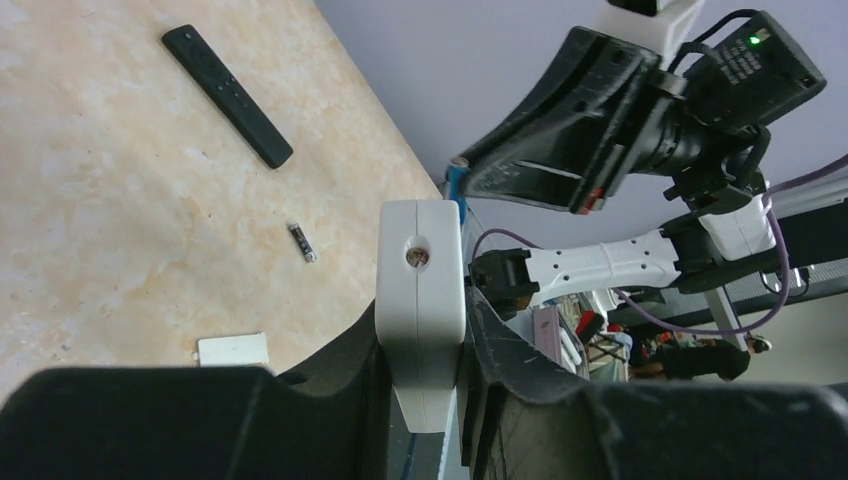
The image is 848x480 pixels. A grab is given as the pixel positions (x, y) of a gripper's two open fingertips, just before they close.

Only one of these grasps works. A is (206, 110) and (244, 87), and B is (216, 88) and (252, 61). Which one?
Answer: A

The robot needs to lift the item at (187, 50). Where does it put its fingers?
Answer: [[202, 109], [253, 94]]

